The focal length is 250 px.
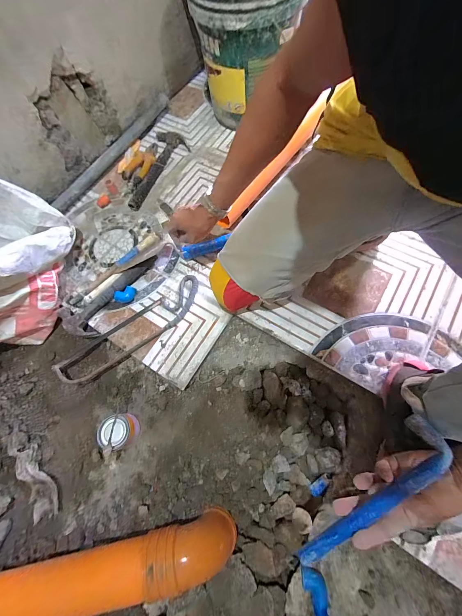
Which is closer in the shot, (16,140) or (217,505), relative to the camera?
(217,505)

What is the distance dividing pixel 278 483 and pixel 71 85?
1.087m

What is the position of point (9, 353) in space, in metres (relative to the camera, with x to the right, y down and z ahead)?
(-0.578, 0.119, 0.664)

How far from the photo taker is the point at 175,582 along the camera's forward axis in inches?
15.85

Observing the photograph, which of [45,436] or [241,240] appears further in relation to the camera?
[45,436]

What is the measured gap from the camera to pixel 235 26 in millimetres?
584

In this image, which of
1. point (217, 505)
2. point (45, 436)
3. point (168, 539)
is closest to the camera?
point (168, 539)

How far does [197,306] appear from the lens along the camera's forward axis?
630 millimetres

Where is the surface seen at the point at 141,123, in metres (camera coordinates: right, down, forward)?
(-0.297, -0.615, 0.847)

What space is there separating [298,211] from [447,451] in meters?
0.379

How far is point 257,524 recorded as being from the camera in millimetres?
508

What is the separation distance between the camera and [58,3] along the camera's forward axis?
1.787ft

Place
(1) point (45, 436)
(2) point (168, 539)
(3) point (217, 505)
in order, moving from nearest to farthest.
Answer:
1. (2) point (168, 539)
2. (3) point (217, 505)
3. (1) point (45, 436)

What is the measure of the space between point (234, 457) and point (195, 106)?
1.097m

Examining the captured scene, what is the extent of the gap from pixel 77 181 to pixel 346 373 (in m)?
0.890

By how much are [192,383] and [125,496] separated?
0.261 meters

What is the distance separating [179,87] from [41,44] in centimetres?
44.9

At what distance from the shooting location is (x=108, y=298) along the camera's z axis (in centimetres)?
64.8

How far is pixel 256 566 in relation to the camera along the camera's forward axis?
0.477m

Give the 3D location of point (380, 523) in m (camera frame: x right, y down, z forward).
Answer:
(0.191, 0.275, 0.325)

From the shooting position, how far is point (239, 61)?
0.652 m

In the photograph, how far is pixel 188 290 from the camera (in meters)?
0.643
